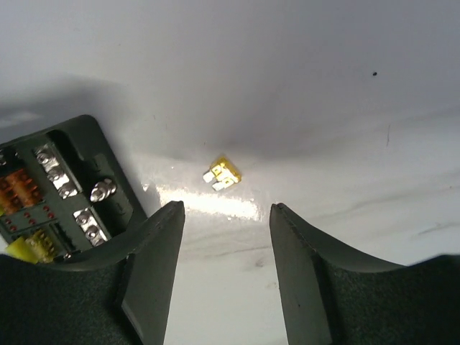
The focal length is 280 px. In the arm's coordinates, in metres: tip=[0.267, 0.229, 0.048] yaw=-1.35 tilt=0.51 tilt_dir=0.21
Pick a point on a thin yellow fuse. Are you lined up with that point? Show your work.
Thin yellow fuse: at (223, 170)
Where the gripper would land: (223, 183)
Gap right in the picture ≈ 0.000 m
Gap up in the picture ≈ 0.009 m
Picture right, in the arm's axes = (cos(yaw), sin(yaw)) = (cos(-1.35), sin(-1.35)) = (0.219, -0.976)
Picture up, in the arm's axes = (-sin(yaw), cos(yaw)) = (0.976, 0.219)
Move = gap right * picture right + gap up * picture up = 0.000 * (0.219, -0.976) + 0.009 * (0.976, 0.219) = (0.009, 0.002) m
Goal = tip + move = (0.267, 0.229) + (0.009, 0.002) = (0.276, 0.231) m
Length of the move = sqrt(0.009^2 + 0.002^2) = 0.009 m
Lined up (within 0.02 m)? 0.009 < 0.02, so yes
